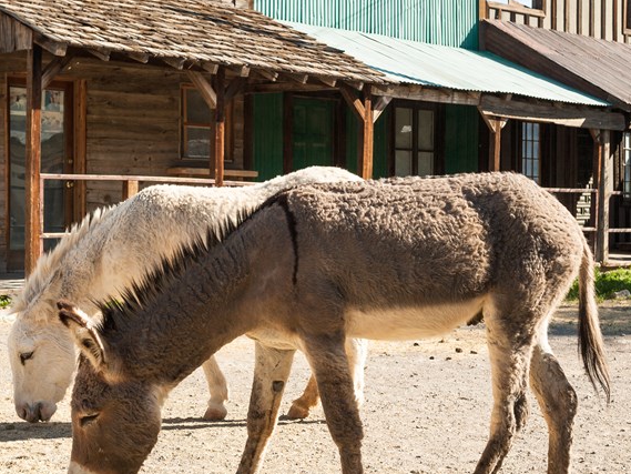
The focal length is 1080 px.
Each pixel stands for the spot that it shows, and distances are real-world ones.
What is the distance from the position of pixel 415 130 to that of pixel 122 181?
729cm

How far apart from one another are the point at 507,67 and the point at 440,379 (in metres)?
12.0

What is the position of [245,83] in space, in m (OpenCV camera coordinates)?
(-0.90, -1.98, 13.90)

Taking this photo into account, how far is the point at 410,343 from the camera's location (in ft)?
32.7

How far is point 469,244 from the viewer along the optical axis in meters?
4.49

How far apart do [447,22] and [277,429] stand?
1450 centimetres

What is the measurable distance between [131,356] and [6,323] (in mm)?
6703

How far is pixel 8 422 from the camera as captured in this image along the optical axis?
656 cm

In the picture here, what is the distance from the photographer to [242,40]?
13.7 m

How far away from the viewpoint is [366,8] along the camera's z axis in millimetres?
18331

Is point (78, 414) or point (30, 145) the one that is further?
point (30, 145)

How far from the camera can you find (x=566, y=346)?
31.6 feet

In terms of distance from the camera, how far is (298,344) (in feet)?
14.6

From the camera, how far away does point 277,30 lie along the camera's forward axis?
15145mm

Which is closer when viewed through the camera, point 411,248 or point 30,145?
point 411,248

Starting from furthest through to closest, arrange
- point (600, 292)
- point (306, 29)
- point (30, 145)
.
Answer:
1. point (306, 29)
2. point (600, 292)
3. point (30, 145)

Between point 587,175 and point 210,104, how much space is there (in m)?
12.3

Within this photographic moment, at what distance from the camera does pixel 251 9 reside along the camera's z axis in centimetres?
1636

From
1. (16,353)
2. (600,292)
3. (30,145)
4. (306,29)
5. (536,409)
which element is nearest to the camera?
(16,353)

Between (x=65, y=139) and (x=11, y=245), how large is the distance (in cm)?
167

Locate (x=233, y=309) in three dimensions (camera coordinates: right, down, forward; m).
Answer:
(-0.34, 0.30, 4.40)

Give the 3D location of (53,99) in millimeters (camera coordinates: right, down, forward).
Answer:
(-3560, -1871, 14558)

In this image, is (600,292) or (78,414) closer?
(78,414)
